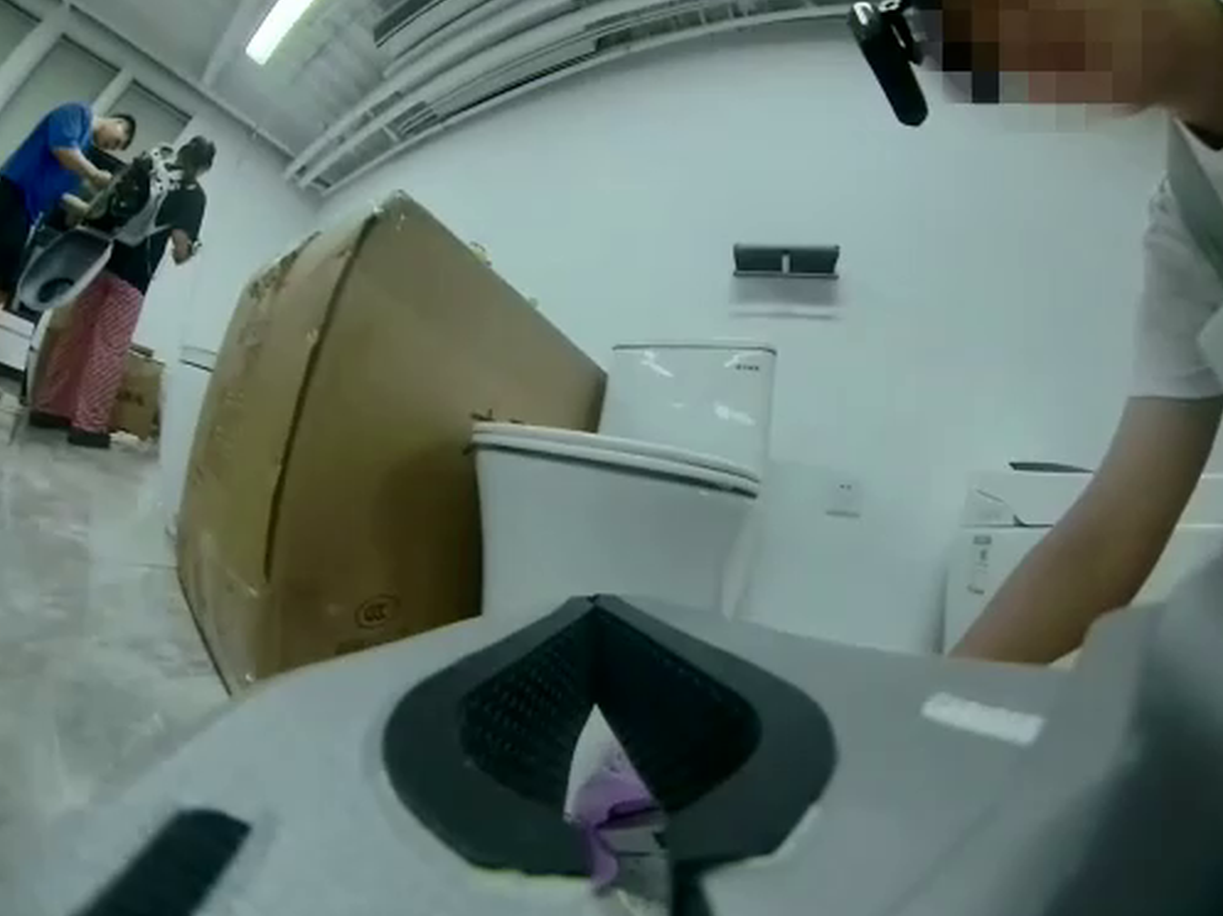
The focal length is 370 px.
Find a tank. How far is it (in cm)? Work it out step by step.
Position in the image: (700, 397)
Endpoints: (609, 382), (771, 410)
Span in pixels = √((771 − 609)² + (410 − 382)²) = 164 px
Physical span ≈ 34.7 cm
Depth = focal length × physical span / span in pixels = 370 × 34.7 / 164 = 78.3 cm
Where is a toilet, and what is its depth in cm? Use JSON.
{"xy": [638, 506], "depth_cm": 31.2}
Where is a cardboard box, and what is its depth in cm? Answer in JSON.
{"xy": [328, 528], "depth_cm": 33.3}
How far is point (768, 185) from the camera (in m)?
1.047
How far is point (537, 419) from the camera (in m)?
0.666
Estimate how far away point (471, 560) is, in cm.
52.6
